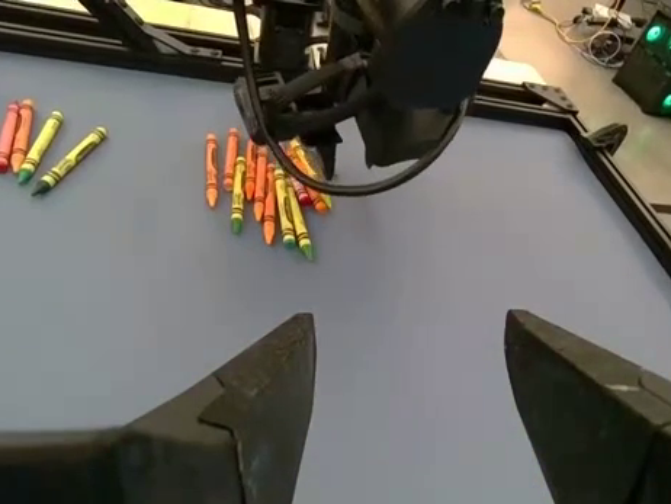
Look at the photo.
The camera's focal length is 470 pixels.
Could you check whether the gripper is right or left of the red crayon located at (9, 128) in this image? right
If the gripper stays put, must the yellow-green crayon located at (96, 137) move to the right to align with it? yes
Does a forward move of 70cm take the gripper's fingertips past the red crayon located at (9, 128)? yes
